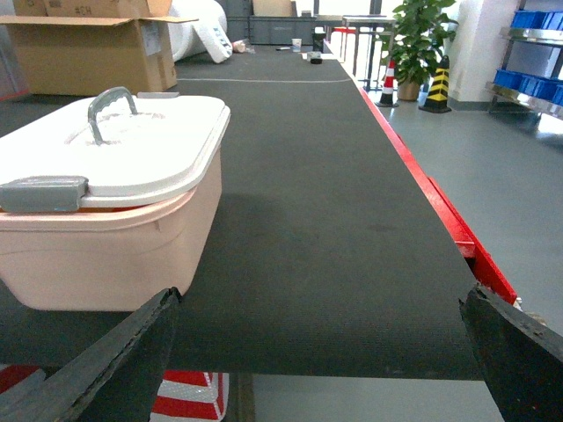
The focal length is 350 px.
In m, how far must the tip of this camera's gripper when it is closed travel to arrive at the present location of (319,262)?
0.368

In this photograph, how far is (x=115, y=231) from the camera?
0.977 ft

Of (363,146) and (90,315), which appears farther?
(363,146)

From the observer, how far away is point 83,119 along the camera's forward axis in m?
0.445

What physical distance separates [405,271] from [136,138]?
0.360 metres

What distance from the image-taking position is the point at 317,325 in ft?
1.275

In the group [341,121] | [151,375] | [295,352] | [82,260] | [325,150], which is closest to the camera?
[151,375]

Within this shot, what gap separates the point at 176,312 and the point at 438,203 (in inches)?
23.20

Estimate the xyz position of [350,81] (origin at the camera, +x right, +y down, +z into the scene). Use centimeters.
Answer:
(27.6, -60.6, 154.5)

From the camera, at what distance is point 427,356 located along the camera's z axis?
0.381 metres

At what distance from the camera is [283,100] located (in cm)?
123.1

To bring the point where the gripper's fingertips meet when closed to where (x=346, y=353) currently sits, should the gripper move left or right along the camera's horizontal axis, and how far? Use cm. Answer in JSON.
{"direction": "right", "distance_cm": 5.4}

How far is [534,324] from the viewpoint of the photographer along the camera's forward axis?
3.04 inches

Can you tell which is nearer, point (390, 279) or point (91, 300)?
point (91, 300)

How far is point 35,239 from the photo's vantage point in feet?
0.996

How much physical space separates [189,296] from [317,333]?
15.4 centimetres

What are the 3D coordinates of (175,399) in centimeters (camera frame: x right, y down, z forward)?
(-28.8, 46.5, 89.9)

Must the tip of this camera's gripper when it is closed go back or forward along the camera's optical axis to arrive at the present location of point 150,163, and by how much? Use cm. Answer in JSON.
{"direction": "forward", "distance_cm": 22.3}

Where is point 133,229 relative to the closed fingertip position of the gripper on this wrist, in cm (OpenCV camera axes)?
(-14.0, -1.3, 19.7)

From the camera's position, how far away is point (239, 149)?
2.719 feet

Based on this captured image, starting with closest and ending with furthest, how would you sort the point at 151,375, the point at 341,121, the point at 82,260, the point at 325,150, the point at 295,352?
1. the point at 151,375
2. the point at 82,260
3. the point at 295,352
4. the point at 325,150
5. the point at 341,121

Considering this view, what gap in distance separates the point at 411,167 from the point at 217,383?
2.446 ft

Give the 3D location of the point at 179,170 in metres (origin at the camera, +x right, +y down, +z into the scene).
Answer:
(-0.096, -0.043, 0.314)

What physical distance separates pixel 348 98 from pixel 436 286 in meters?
0.978

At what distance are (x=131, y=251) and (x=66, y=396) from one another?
0.271 meters

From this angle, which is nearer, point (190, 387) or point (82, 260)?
point (82, 260)

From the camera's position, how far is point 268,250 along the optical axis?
0.488 m
